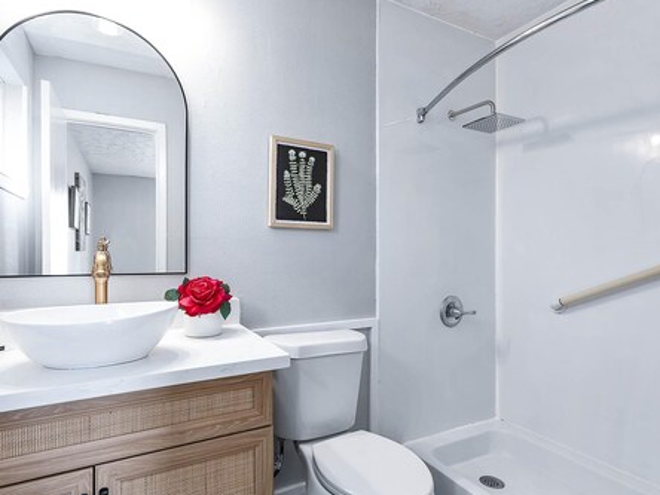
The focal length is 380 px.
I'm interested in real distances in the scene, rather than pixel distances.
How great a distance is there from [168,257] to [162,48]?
76cm

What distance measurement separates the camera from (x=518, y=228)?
84.9 inches

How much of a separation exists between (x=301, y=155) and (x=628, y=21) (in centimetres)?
155

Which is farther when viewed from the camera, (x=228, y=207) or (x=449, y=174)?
(x=449, y=174)

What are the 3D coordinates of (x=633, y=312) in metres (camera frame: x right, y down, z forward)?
(1.30, 0.28, 1.70)

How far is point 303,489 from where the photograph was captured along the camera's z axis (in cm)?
162

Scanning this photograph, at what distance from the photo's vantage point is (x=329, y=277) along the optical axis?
1.72m

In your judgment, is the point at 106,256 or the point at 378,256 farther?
the point at 378,256

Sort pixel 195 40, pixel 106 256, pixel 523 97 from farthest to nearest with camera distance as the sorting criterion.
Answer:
1. pixel 523 97
2. pixel 195 40
3. pixel 106 256

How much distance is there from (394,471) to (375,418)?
62 cm

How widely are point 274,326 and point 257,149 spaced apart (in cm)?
73

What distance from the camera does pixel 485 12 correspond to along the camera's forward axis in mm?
2031

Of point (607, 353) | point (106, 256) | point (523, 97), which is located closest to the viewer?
point (106, 256)

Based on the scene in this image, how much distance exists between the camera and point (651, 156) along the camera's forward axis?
5.48ft

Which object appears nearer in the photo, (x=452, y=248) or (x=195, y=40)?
(x=195, y=40)

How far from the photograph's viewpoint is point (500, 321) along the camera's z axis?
2.25m

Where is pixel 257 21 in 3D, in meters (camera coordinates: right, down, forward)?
(-0.30, -0.92, 1.56)

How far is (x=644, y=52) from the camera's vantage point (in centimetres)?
171

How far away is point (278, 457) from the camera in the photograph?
59.2 inches

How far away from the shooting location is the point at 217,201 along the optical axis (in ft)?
4.77

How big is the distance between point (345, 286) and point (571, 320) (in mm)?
1130

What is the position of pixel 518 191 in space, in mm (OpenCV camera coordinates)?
(1025, -307, 2158)

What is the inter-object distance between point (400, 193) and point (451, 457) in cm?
137
